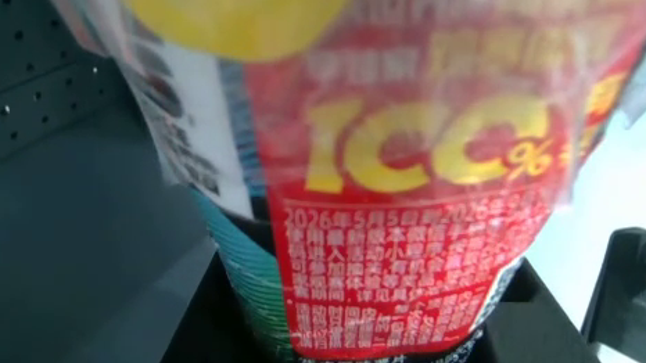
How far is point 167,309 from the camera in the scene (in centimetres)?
26.5

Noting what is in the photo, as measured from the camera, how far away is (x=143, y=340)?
250 mm

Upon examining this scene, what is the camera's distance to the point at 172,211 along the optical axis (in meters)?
0.311

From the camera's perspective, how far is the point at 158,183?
322 millimetres

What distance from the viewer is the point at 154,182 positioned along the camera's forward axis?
1.054 ft

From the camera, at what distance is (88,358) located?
23.6cm

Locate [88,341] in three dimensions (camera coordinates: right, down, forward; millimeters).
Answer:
(-127, 86, 241)

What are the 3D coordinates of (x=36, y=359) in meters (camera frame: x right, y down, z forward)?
(-0.147, 0.092, 0.229)

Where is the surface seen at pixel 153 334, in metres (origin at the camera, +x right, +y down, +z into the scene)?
(-0.096, 0.087, 0.254)

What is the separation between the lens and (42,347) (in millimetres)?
233

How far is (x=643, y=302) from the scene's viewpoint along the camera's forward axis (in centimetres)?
44.3

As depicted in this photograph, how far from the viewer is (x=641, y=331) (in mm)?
421
